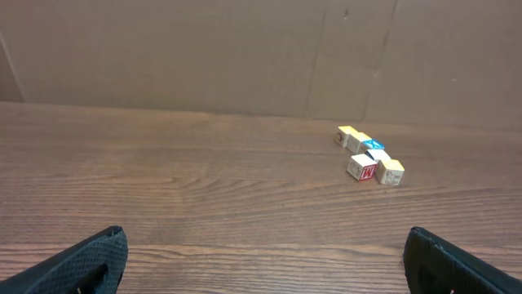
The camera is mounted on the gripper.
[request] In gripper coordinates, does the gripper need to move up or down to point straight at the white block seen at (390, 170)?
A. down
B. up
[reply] A.
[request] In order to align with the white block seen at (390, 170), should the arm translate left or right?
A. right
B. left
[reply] A.
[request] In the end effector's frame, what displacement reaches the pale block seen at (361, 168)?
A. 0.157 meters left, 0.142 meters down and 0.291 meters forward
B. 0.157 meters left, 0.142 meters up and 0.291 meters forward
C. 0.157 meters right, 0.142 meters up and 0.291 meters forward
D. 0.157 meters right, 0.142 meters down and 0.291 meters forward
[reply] D.
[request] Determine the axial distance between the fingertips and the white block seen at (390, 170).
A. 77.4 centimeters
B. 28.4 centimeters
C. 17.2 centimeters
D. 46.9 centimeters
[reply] B.
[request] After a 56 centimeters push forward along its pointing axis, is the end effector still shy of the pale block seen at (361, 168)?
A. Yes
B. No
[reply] B.
